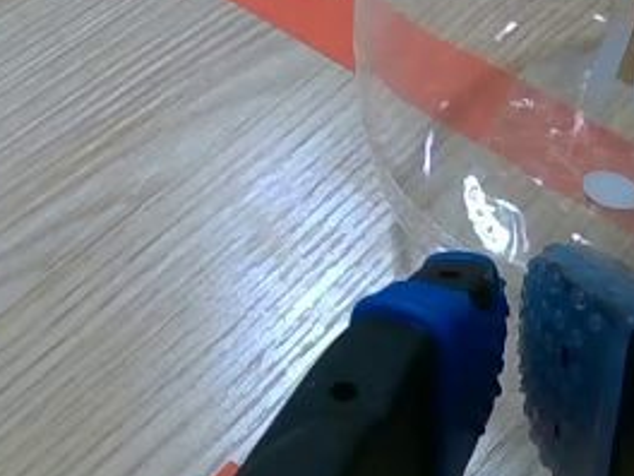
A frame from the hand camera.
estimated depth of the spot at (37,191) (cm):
21.0
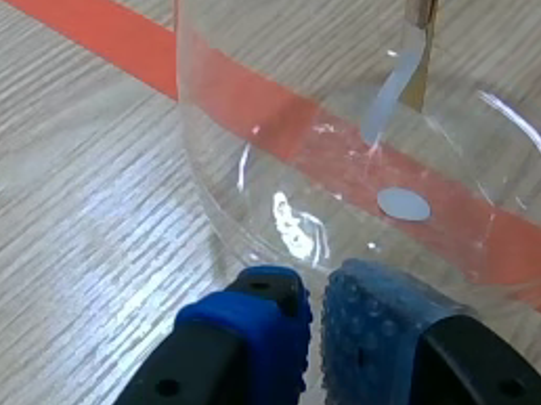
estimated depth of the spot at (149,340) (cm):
17.0
